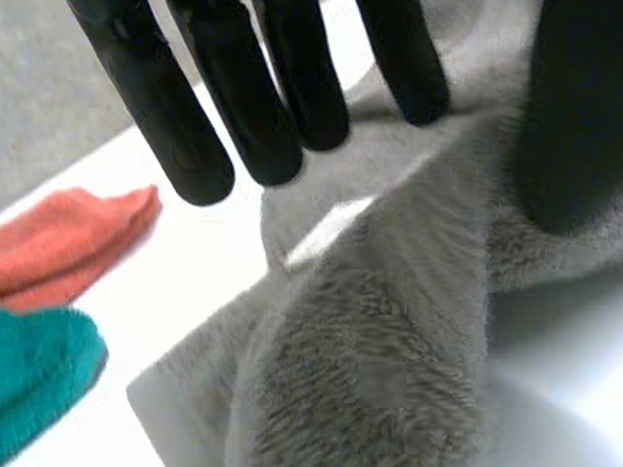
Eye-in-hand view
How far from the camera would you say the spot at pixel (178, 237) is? 35.9cm
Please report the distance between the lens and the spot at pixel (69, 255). 34.4cm
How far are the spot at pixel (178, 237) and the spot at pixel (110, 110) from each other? 39.5cm
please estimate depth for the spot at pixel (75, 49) 65.4cm
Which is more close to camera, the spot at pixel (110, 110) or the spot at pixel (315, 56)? the spot at pixel (315, 56)
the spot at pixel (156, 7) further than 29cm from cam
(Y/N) Y
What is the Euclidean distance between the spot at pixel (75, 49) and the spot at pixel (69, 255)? 40.0cm
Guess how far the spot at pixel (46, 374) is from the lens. 26.7cm
